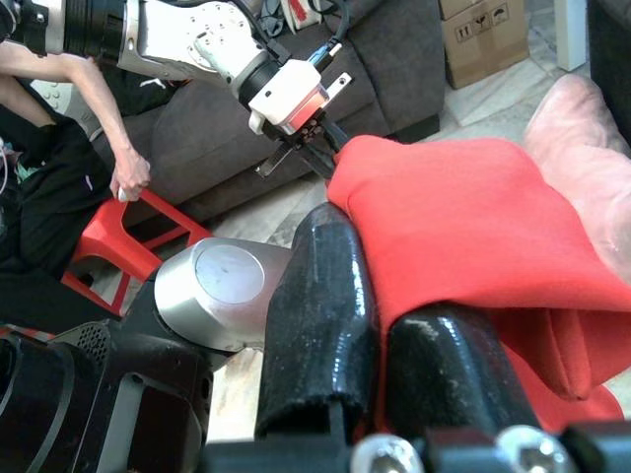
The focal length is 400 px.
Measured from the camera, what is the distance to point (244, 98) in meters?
0.325

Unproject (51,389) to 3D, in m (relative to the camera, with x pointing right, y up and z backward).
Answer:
(-0.129, -0.078, -0.194)

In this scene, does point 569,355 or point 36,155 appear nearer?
point 569,355

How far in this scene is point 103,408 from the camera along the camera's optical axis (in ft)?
0.672

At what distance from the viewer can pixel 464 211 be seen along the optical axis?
67 millimetres

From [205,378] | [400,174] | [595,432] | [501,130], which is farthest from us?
[501,130]

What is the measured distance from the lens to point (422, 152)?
0.275ft

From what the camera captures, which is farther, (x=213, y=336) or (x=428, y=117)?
(x=428, y=117)

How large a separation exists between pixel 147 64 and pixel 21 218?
2.943 feet

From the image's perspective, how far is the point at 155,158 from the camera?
3.400 feet

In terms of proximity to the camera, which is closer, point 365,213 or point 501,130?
point 365,213

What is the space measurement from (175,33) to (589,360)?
33.8 cm

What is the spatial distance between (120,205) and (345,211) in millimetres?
1183

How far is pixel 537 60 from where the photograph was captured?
97.4cm

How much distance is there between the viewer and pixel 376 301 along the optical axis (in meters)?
0.061

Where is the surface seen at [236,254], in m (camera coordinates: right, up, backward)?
(-0.063, -0.019, -0.317)

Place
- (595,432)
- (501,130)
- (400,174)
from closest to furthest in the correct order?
(595,432) < (400,174) < (501,130)

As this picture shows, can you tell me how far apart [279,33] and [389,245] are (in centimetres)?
99.9

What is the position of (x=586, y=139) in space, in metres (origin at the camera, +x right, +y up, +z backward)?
(0.424, 0.142, -0.623)

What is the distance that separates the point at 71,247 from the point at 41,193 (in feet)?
0.502

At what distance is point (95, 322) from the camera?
0.797ft

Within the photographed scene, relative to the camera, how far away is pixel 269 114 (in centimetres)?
31.3
